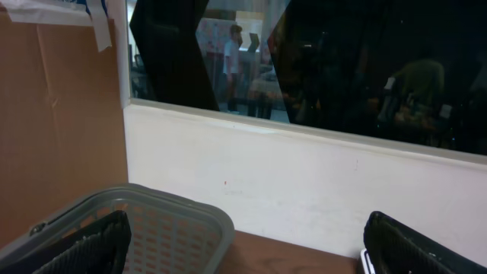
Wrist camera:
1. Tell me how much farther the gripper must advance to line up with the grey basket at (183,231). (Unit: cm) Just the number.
28.6
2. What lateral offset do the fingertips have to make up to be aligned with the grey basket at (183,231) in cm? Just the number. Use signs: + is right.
-12.2
